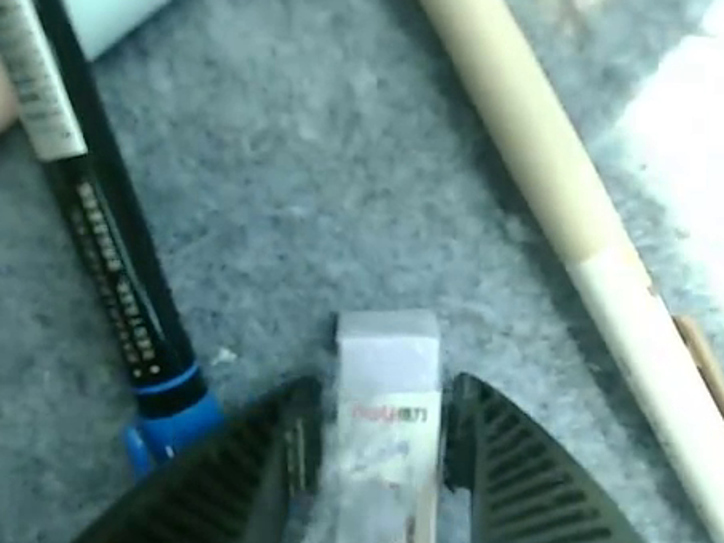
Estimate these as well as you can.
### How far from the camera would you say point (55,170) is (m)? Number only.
0.101

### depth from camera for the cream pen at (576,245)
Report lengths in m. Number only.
0.111

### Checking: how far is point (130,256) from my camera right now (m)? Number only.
0.106

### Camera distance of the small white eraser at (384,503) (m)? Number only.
0.118

